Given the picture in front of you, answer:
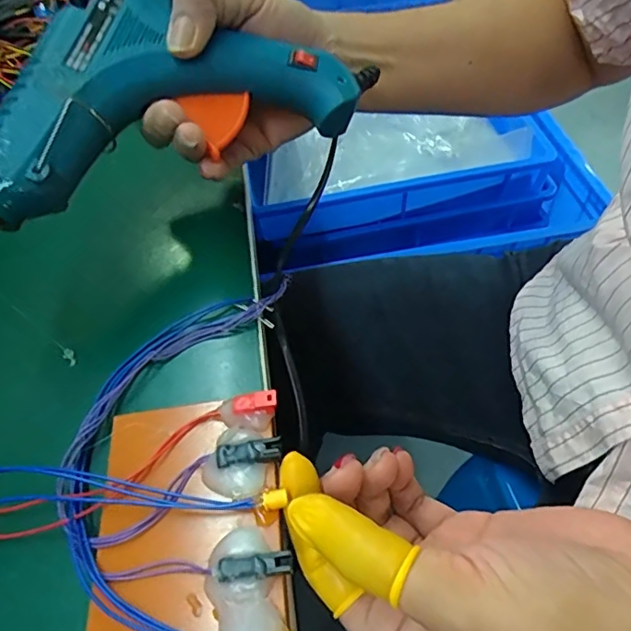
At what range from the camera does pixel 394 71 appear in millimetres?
342

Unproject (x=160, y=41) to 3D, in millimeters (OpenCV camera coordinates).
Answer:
(-78, -139, 270)

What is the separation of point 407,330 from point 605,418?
19.3 centimetres

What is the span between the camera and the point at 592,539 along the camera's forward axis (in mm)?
187

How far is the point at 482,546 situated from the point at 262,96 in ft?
0.80

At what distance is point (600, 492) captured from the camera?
0.34m

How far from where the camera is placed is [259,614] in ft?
0.61

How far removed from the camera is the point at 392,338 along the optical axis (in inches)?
19.23

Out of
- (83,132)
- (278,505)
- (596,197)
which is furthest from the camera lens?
(596,197)

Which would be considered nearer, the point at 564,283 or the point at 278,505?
the point at 278,505

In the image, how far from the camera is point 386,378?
1.575ft

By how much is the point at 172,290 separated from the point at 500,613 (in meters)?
0.24

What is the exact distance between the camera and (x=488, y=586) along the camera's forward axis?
0.545 ft

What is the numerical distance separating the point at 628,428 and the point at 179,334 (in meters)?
0.27

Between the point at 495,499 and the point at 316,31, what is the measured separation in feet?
1.46

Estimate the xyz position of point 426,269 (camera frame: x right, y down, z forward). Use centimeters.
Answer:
(11.3, -4.6, 53.6)

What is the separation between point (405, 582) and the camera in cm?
17.2

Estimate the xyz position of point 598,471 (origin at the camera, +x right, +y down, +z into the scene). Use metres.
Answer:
(0.180, 0.100, 0.336)

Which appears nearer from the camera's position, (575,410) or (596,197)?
(575,410)

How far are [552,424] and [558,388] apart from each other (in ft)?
0.09

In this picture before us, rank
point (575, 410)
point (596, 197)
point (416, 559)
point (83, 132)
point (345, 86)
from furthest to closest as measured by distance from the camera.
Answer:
point (596, 197)
point (575, 410)
point (345, 86)
point (83, 132)
point (416, 559)

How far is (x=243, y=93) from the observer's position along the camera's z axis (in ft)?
0.93
